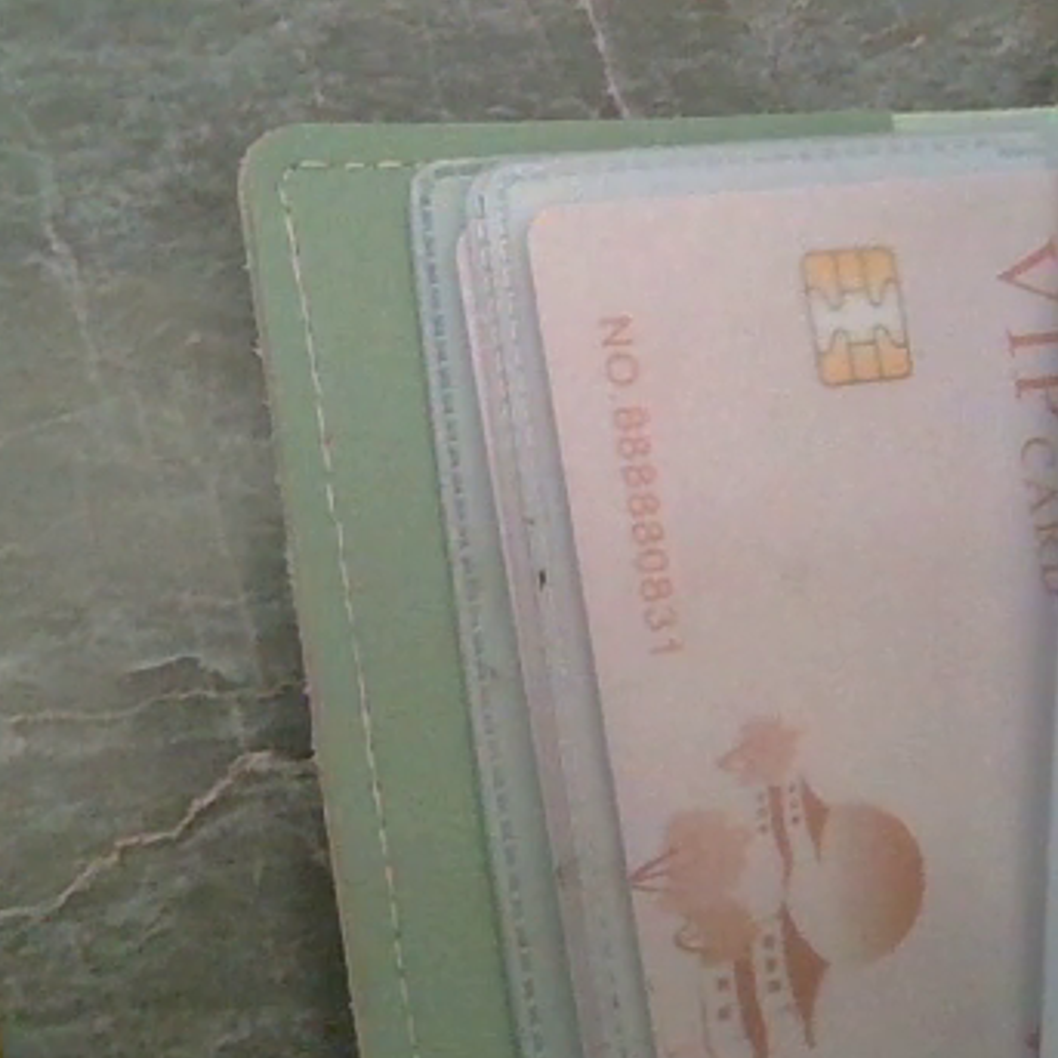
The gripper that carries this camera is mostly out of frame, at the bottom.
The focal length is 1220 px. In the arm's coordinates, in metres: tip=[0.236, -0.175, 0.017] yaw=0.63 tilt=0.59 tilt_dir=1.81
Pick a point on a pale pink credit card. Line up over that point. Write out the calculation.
Pale pink credit card: pixel (818, 760)
Spot straight below the gripper: (564, 1015)
Error right in the image ≈ 0.021 m
Error up in the image ≈ 0.019 m
Image right, in the arm's axes = (cos(yaw), sin(yaw)) = (cos(0.63), sin(0.63)) = (0.808, 0.589)
Image up, in the arm's axes = (-sin(yaw), cos(yaw)) = (-0.589, 0.808)
Move = error right × image right + error up × image up = 0.021 × (0.808, 0.589) + 0.019 × (-0.589, 0.808) = (0.006, 0.028) m
New position = tip + move = (0.236, -0.175) + (0.006, 0.028) = (0.242, -0.147) m
Distance to move = √(0.006² + 0.028²) = 0.029 m
Lined up before the move (within 0.02 m)? 0.029 ≥ 0.02, so no
